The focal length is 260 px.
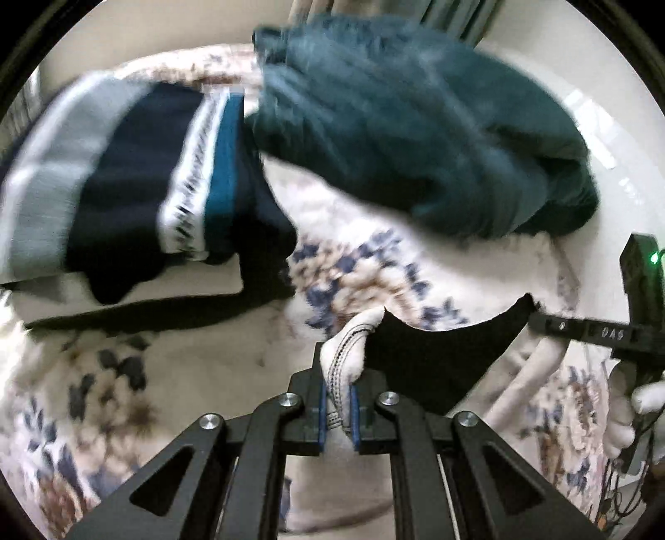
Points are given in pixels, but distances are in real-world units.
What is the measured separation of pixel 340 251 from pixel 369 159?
0.161 meters

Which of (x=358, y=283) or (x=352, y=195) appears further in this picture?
(x=352, y=195)

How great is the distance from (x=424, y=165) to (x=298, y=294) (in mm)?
239

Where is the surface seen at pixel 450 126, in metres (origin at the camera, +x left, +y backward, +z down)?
(-0.166, -0.292, -0.217)

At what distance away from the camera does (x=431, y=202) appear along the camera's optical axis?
1.027 feet

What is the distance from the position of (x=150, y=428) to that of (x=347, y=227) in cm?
27.7

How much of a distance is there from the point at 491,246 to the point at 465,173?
0.423 ft

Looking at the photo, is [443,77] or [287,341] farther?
[443,77]

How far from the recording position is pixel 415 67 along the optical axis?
0.317 m

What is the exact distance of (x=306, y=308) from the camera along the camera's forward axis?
0.733ft

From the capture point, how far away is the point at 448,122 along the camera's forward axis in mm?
292

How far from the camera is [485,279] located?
0.998ft

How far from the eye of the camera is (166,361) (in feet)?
0.525

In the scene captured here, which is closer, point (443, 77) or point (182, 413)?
point (182, 413)

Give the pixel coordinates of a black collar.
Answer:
(432, 357)

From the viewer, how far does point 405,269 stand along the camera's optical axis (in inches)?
10.80

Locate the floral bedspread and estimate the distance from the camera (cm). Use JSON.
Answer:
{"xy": [165, 366], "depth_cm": 15.8}

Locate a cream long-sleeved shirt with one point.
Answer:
(353, 478)

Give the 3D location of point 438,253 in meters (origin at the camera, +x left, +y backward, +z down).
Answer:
(-0.131, -0.303, -0.032)

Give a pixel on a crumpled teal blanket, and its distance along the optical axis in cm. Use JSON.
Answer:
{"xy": [415, 137], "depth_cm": 30.5}

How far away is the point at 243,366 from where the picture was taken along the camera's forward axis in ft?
0.586
